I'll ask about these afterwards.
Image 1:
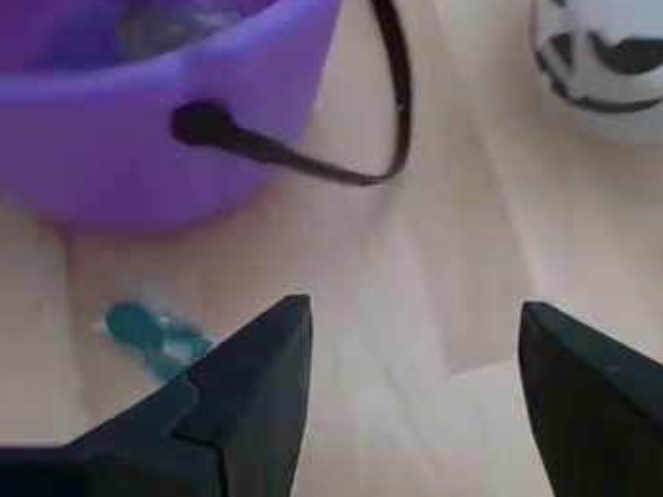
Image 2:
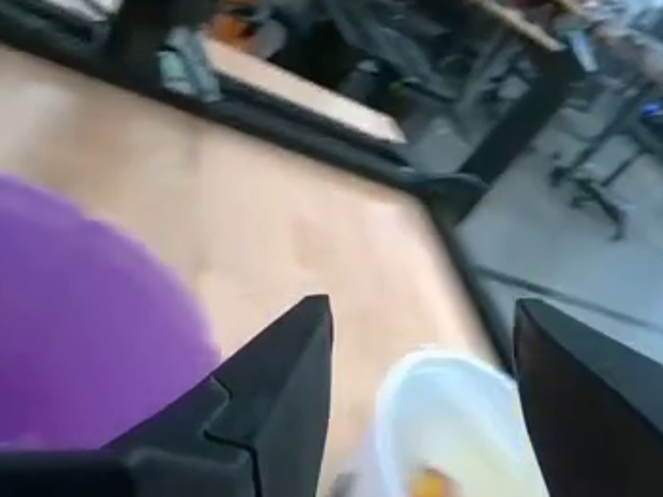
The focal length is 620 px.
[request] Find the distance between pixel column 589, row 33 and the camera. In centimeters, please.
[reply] About 340.7cm
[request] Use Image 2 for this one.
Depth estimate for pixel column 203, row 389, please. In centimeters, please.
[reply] About 7.2cm
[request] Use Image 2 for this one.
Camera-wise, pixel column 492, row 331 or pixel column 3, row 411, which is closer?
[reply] Pixel column 3, row 411
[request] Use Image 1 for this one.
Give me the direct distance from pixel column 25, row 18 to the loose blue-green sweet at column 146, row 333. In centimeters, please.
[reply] About 15.2cm
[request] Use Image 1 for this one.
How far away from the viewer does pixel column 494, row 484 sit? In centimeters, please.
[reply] About 24.2cm
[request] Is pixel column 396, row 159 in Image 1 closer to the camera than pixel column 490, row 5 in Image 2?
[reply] Yes
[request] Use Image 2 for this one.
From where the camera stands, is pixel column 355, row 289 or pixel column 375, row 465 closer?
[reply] Pixel column 375, row 465
